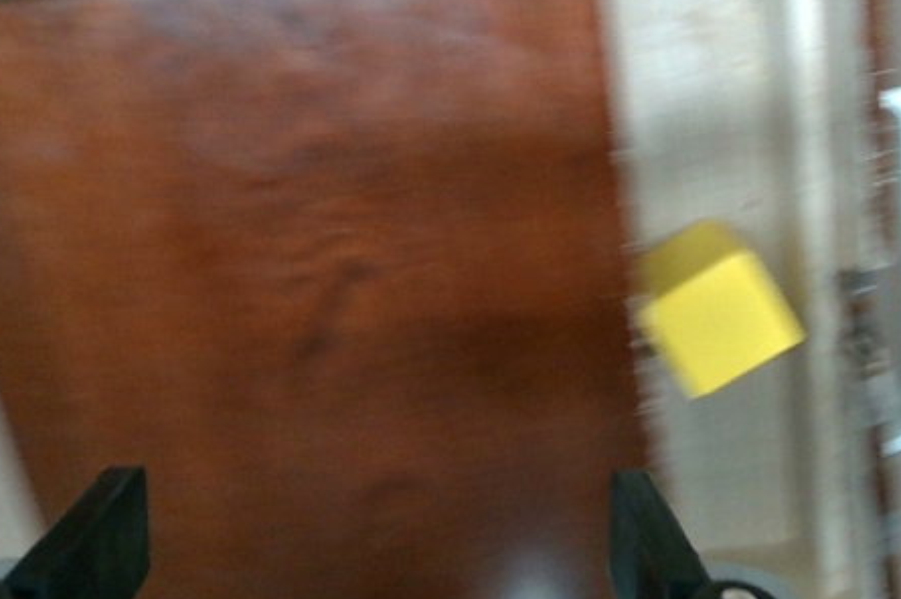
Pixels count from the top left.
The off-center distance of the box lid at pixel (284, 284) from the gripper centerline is 43mm to the left.
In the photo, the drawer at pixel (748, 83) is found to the right of the gripper.
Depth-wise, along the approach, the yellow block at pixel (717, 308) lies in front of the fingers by 199mm.
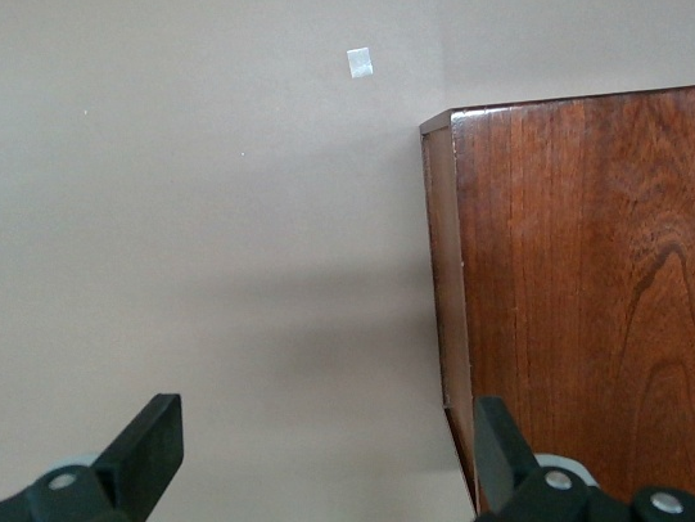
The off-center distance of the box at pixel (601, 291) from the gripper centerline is 189mm to the right.
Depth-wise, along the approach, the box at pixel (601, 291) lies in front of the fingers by 204mm.
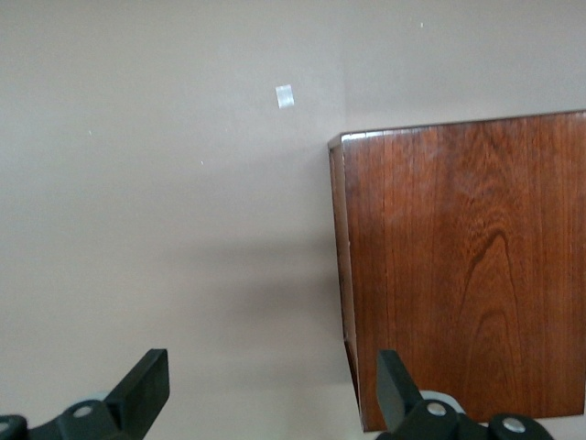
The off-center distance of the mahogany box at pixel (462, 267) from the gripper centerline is 187mm to the right.
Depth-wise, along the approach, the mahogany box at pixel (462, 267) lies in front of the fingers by 210mm.
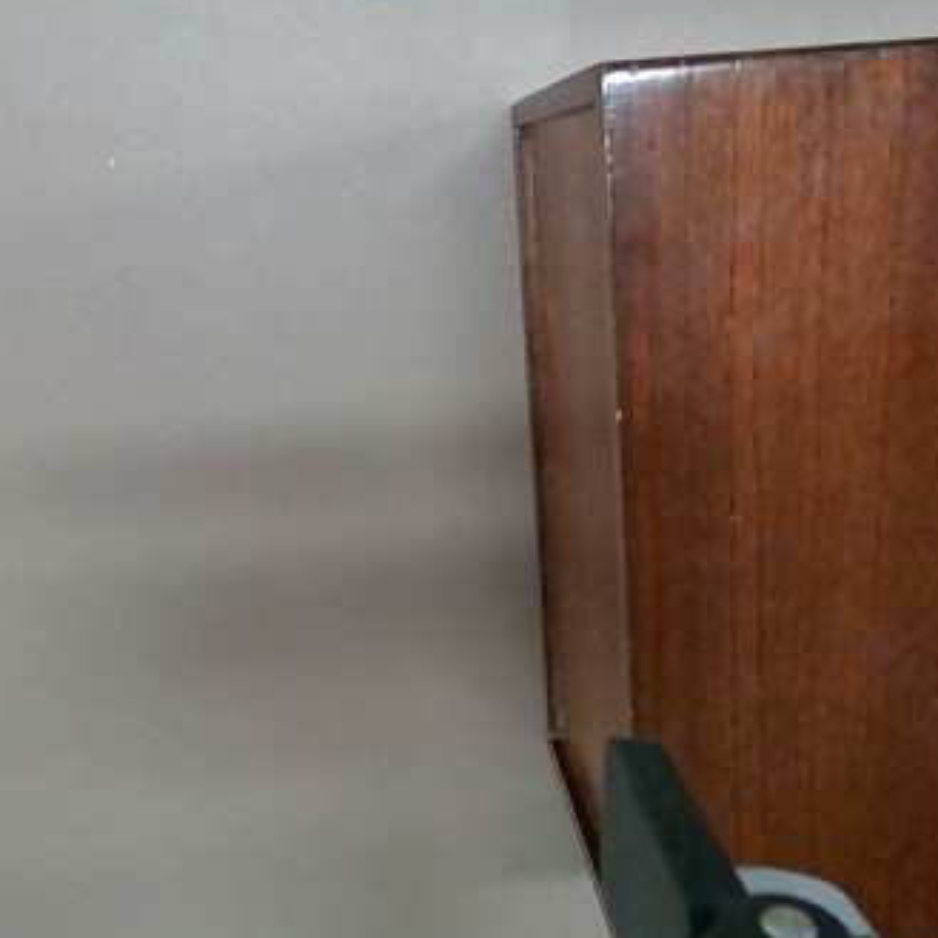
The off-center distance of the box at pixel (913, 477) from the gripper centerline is 196mm to the right.
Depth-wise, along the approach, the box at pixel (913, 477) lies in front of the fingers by 200mm.
